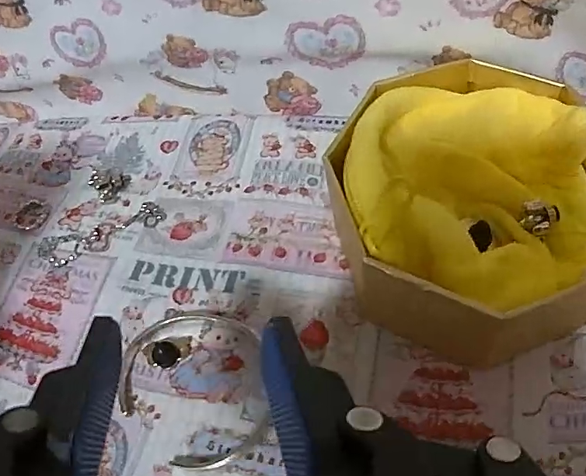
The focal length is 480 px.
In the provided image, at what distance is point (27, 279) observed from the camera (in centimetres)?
20.8

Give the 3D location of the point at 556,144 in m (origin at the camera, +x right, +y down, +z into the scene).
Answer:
(0.113, -0.036, 0.176)

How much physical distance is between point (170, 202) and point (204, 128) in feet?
0.165

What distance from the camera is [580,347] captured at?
154 millimetres

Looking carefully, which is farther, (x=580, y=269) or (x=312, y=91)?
(x=312, y=91)

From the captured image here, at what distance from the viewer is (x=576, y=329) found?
0.159 m

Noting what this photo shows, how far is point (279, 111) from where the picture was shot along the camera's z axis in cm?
25.2

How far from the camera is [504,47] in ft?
0.621

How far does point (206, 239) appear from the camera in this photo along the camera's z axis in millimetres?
211

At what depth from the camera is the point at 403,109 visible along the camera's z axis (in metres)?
0.194

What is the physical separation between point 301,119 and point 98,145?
4.76 inches

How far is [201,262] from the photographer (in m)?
0.204

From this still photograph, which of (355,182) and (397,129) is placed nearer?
(355,182)

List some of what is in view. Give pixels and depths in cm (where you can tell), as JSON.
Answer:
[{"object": "bangle", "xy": [194, 387]}, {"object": "yellow-lined box", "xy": [482, 297], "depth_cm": 14.0}]

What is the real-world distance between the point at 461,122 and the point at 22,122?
0.282 metres

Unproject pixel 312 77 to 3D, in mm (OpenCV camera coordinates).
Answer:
(12, -78, 224)

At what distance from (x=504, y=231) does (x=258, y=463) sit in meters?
0.122

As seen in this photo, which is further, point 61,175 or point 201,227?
point 61,175
